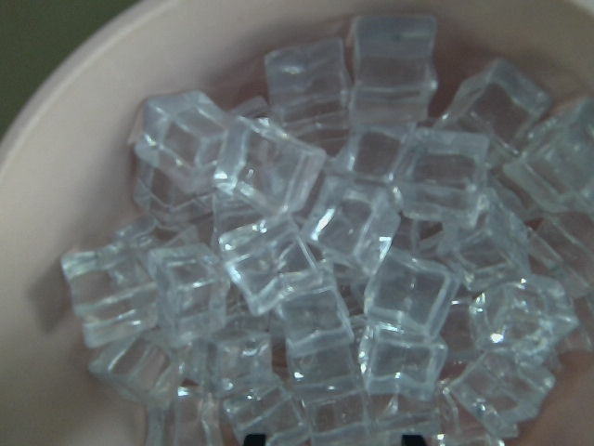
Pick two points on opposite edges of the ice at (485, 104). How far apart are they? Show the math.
Physical size: about 2.4 cm
Opposite edges: (460, 86), (526, 134)
Apparent size = sqrt((526 - 460)^2 + (134 - 86)^2) = 82 px
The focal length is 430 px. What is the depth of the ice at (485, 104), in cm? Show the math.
Depth = focal length * physical size / apparent size = 430 * 2.4 / 82 = 12.6 cm
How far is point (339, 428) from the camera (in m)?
0.151
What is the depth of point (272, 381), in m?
0.149
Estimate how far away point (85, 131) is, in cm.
10.5
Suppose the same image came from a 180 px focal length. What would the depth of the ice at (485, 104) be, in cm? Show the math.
Depth = focal length * physical size / apparent size = 180 * 2.4 / 82 = 5.3 cm
